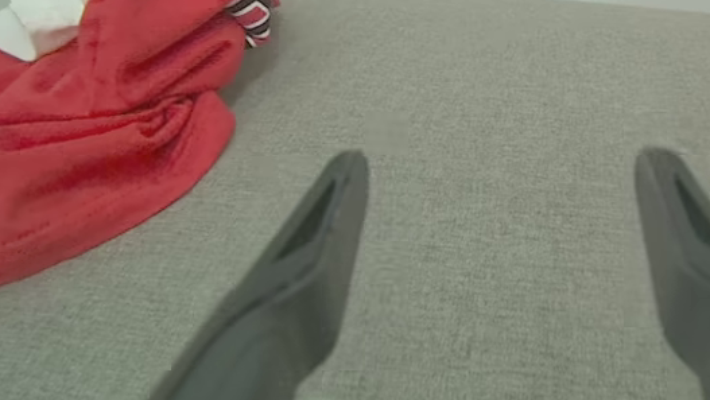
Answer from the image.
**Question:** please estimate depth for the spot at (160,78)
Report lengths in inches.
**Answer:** Approximately 12.0 inches.

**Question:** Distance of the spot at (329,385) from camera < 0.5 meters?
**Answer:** Yes.

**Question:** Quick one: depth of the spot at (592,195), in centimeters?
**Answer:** Maybe 26.0 centimeters.

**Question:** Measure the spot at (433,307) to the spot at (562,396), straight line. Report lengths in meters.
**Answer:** Roughly 0.054 meters.

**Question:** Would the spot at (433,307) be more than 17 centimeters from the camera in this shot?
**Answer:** Yes.

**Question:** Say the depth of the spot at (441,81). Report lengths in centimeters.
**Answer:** Its depth is about 34.5 centimeters.

